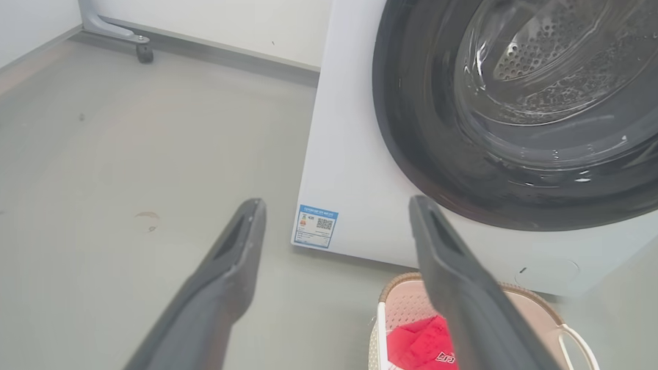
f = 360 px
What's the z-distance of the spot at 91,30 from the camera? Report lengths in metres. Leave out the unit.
1.17
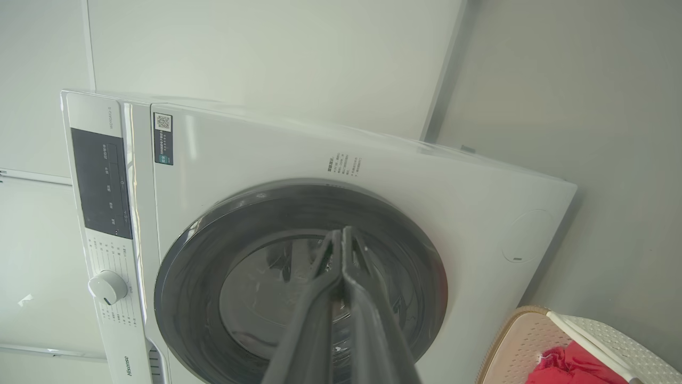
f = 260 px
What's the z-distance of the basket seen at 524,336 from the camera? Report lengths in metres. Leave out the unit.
0.45
